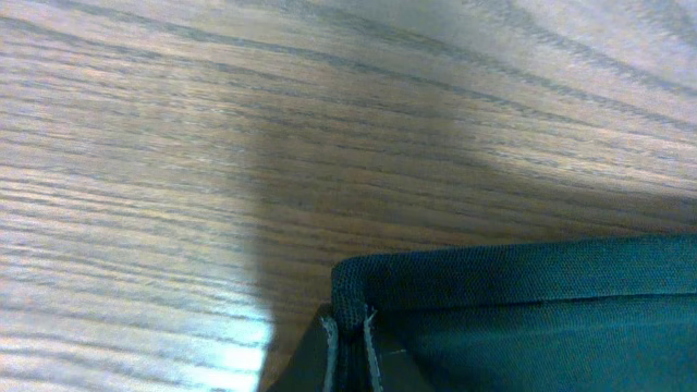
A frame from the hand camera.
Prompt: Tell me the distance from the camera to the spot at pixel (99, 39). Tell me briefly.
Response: Maybe 0.136 metres.

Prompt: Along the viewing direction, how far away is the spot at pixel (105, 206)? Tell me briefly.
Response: Approximately 0.134 metres.

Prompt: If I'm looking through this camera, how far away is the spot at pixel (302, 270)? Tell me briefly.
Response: 0.136 metres, roughly.

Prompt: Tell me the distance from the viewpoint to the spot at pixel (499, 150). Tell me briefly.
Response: Approximately 0.140 metres.

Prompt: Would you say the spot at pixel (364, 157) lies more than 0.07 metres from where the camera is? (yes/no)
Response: Yes.

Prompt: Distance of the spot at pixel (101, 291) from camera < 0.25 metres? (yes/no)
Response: Yes.

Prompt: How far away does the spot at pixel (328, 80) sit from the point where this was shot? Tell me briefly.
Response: Looks like 0.139 metres.

